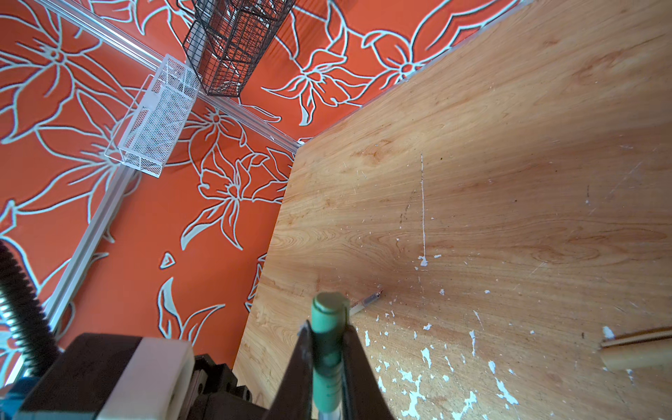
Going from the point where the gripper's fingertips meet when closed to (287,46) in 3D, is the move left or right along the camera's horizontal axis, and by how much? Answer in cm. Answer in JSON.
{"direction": "left", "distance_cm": 9.4}

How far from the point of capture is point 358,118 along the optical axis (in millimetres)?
617

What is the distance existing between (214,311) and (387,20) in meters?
0.814

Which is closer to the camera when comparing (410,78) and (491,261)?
(491,261)

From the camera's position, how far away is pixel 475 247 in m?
0.282

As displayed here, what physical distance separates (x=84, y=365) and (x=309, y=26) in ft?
1.903

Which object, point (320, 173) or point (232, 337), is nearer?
point (320, 173)

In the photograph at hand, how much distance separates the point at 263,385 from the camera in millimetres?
532

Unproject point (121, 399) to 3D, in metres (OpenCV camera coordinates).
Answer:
(-0.076, 0.068, 0.087)

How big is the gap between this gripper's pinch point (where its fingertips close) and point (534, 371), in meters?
0.235

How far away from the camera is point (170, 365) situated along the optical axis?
0.327 ft

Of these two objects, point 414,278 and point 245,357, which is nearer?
point 414,278

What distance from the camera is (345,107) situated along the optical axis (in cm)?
67.8

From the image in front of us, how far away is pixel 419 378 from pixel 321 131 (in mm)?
699

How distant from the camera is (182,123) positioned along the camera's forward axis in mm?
608

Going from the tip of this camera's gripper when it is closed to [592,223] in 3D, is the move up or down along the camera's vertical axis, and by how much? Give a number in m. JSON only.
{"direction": "up", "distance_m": 0.033}

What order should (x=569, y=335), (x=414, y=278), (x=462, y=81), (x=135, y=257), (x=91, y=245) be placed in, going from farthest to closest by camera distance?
(x=135, y=257) > (x=91, y=245) > (x=462, y=81) > (x=414, y=278) > (x=569, y=335)

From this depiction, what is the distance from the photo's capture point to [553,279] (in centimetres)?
22.0

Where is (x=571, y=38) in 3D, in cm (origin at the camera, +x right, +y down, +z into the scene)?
(29.0, -18.4, 28.0)

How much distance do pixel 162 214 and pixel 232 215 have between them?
18.7 cm

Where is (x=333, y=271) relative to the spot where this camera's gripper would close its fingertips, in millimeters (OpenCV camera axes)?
(12, 77, 381)

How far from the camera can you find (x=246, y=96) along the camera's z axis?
74.7 cm

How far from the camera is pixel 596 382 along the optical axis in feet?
0.595

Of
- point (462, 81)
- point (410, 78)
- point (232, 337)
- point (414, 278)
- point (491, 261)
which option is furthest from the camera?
point (232, 337)

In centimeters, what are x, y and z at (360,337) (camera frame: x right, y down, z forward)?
(5.0, 19.7, 36.7)

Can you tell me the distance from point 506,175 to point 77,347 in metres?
0.378

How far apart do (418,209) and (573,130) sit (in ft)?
0.612
